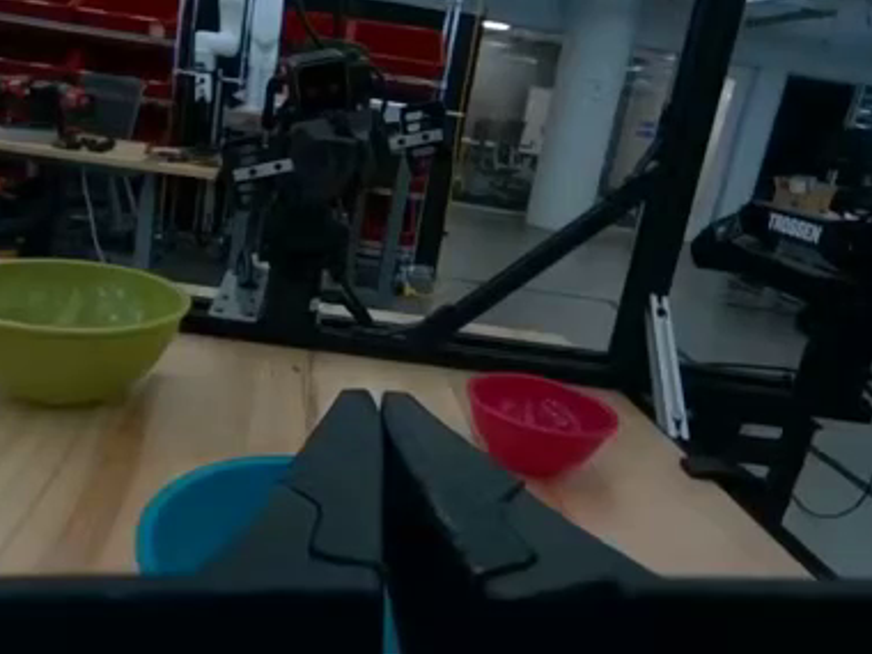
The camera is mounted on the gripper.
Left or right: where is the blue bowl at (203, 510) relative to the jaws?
Left

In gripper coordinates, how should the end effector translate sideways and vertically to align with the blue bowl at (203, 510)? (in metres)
0.072 m left, 0.163 m down

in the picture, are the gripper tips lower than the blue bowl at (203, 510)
No

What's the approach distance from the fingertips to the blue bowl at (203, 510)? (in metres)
0.209 m

